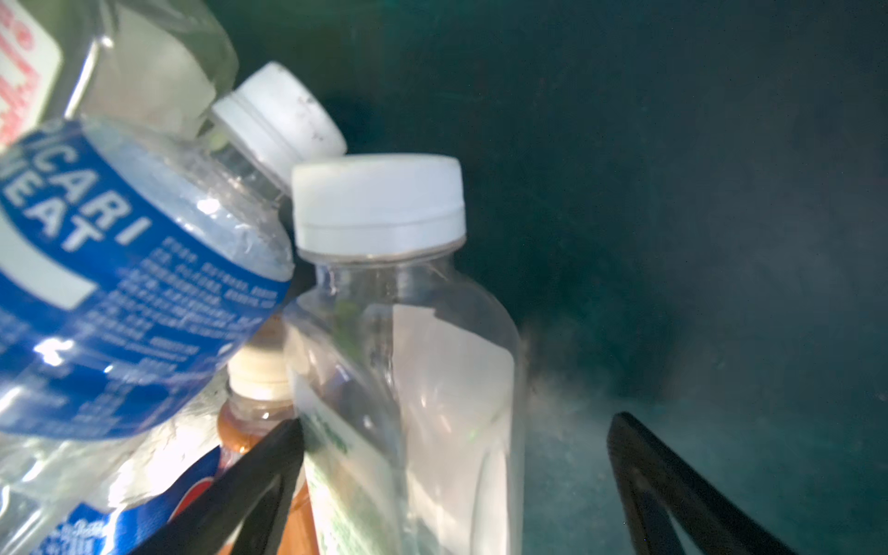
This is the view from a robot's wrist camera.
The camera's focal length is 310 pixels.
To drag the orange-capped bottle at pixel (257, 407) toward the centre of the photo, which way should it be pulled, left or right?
Right.

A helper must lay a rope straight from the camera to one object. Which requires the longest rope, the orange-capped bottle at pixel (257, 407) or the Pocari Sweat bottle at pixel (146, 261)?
The orange-capped bottle.

